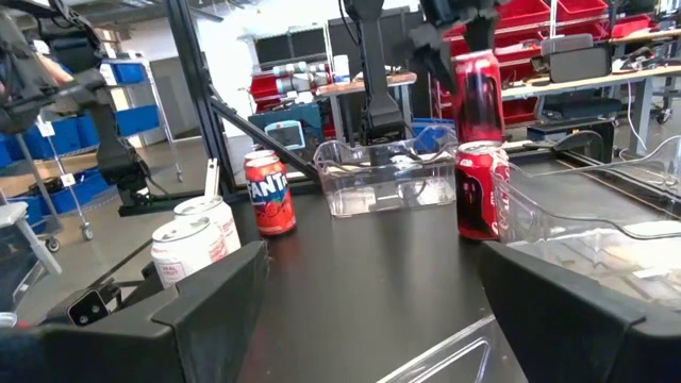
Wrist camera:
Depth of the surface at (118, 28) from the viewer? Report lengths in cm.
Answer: 403.6
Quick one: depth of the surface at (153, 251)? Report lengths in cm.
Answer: 32.0
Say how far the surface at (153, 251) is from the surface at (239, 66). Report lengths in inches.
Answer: 144.1
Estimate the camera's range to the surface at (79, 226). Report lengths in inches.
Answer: 123.2
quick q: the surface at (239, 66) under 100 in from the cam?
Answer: no
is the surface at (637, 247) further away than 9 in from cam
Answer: yes
